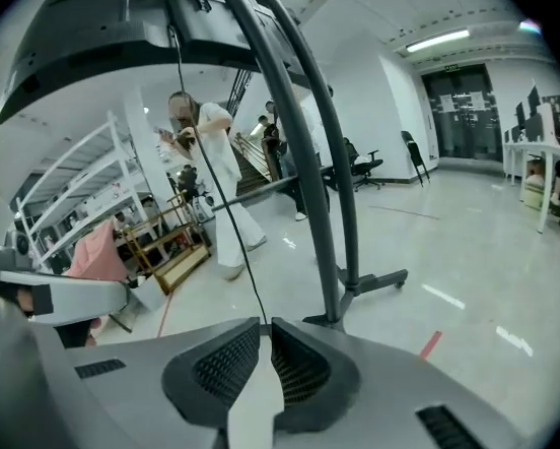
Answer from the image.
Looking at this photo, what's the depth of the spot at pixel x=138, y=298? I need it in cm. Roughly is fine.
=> It's about 85 centimetres away.
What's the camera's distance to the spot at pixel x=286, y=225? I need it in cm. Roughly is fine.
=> The depth is 199 centimetres.
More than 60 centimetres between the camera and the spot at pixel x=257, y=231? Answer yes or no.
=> Yes
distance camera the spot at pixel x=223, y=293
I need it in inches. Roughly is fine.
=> It's about 39 inches away.
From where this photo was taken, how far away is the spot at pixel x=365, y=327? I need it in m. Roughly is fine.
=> The spot at pixel x=365, y=327 sits about 0.53 metres away.
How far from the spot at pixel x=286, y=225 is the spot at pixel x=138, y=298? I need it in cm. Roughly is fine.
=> ~177 centimetres
